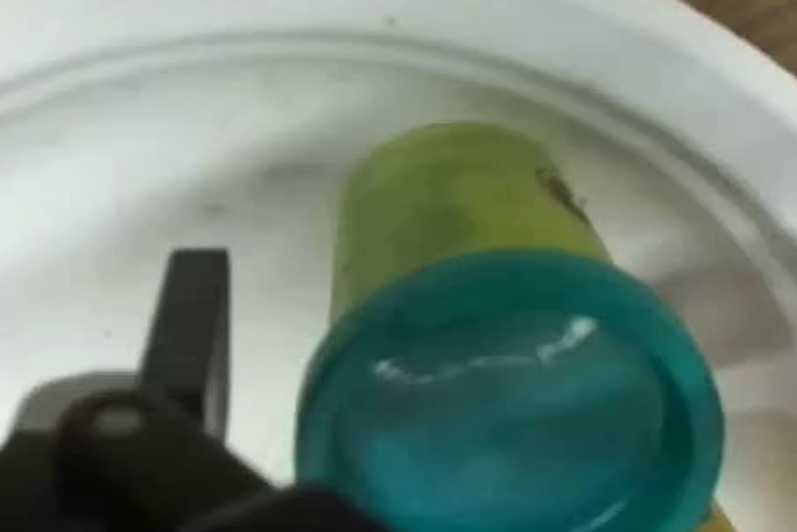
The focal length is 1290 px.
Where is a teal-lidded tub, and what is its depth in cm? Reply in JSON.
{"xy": [511, 414], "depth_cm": 15.3}
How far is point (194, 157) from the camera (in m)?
0.19
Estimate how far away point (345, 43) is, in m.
0.17
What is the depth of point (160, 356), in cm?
13.0
